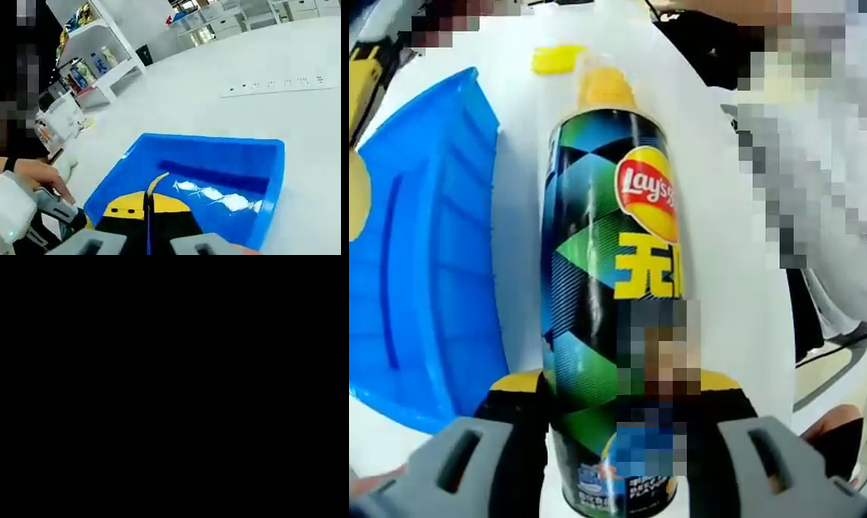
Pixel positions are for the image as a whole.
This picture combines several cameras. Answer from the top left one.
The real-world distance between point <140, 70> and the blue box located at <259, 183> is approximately 42.5 in.
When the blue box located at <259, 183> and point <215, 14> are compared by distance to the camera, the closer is the blue box located at <259, 183>.
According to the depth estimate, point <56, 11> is 38.7 in from the camera.
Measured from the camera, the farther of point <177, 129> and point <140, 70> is point <140, 70>.
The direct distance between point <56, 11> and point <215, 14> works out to 79.9 in.
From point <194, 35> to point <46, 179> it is 101.9 in.
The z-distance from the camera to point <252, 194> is 6.9 in.
